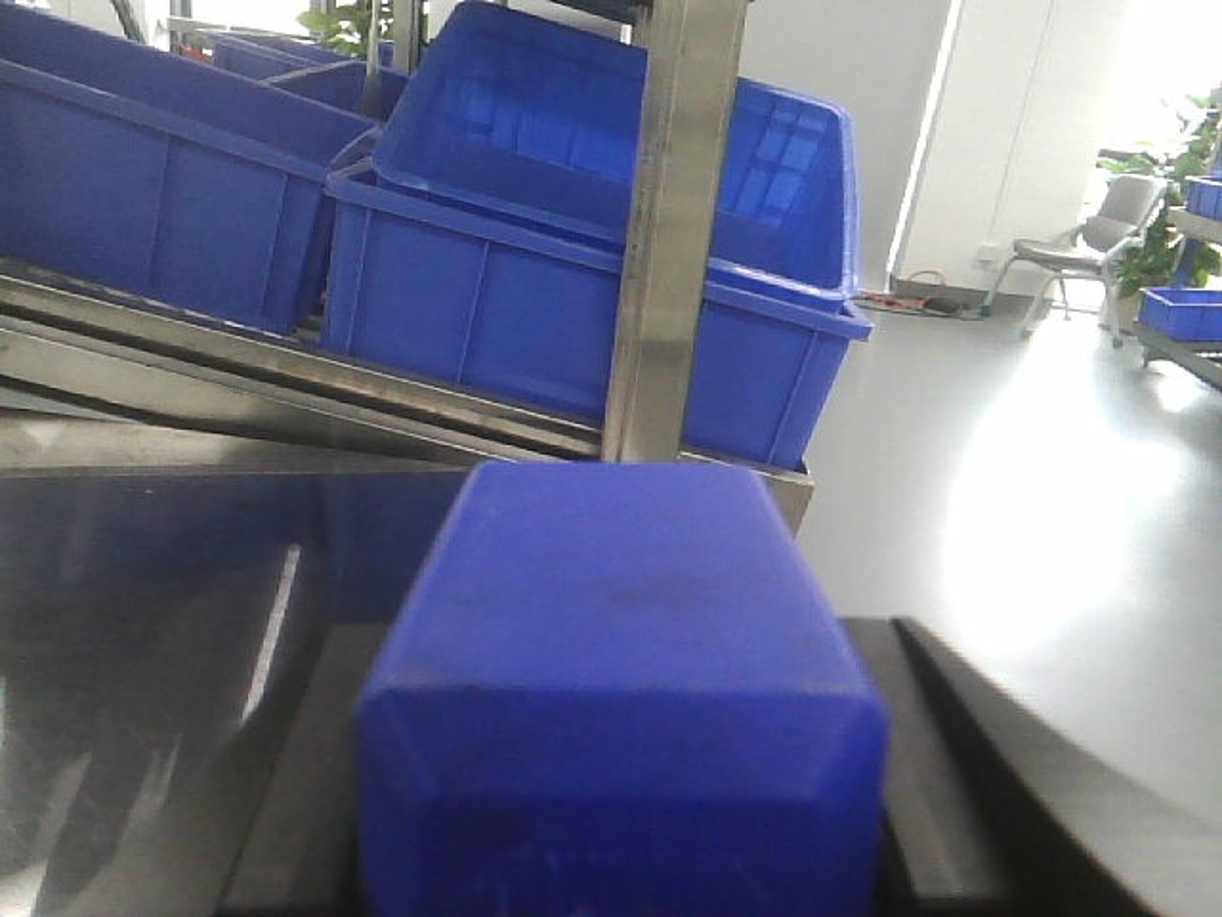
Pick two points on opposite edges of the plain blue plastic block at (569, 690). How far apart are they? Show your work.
Physical span ~ 3.9 cm
Endpoints: (365, 690), (875, 690)
Span in pixels = 875 - 365 = 510 px
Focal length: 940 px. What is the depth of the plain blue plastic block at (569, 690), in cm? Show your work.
Distance = focal length * physical span / span in pixels = 940 * 3.9 / 510 = 7.2 cm
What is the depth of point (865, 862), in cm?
7.6
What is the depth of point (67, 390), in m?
0.777
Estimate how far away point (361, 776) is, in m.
0.075
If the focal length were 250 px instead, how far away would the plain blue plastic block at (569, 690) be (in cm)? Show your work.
Distance = focal length * physical span / span in pixels = 250 * 3.9 / 510 = 1.9 cm
